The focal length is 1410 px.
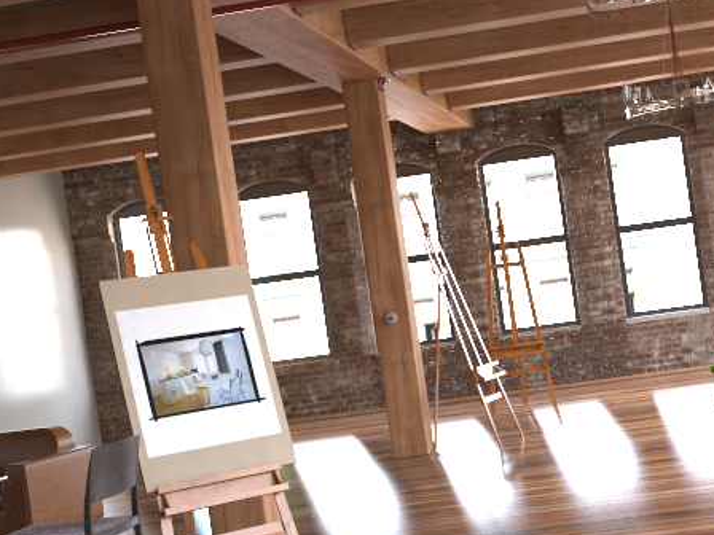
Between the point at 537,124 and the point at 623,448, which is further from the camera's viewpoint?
the point at 537,124

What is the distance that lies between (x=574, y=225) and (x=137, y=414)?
10414mm

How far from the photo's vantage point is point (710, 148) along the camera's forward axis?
15.6 m

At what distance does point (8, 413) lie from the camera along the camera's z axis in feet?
49.7

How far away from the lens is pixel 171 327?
639cm

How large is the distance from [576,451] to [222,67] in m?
3.80

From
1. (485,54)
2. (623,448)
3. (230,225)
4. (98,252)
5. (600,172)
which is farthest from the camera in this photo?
(98,252)

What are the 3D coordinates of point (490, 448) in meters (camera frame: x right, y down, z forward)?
(1.06, 1.45, 11.25)

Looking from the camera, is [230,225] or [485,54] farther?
[485,54]

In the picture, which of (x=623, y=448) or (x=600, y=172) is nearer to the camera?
(x=623, y=448)

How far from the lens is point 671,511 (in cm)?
724

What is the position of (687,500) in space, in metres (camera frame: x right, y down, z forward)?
(1.79, 1.27, 7.49)

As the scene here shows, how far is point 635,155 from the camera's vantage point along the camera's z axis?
16.0 m

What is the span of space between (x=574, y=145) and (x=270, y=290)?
157 inches

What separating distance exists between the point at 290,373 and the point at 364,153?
568 centimetres

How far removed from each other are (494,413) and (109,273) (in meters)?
5.55

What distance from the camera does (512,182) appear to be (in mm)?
16293

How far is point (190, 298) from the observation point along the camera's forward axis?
648 cm

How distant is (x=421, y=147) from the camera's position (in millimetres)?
16283

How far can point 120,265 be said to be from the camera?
56.8 ft

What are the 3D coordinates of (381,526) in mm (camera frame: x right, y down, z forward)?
(146, 1509, 8253)

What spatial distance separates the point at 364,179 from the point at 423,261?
5.07 metres

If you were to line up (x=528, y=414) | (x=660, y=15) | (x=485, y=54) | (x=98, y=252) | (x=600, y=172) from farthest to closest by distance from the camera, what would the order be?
(x=98, y=252)
(x=600, y=172)
(x=528, y=414)
(x=485, y=54)
(x=660, y=15)
